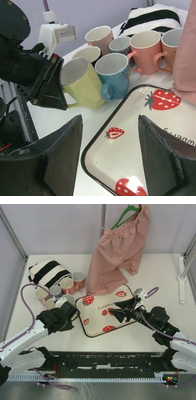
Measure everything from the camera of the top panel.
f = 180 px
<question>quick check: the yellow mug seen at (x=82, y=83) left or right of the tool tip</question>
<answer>left</answer>
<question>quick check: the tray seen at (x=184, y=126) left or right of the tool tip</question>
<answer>right</answer>
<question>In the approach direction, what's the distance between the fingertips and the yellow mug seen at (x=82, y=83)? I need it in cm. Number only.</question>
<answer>16.8</answer>
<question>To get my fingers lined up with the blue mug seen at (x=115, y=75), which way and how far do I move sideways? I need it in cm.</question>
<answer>right by 0.9</answer>
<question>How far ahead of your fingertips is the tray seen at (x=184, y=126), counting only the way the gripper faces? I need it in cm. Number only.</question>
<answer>10.8</answer>
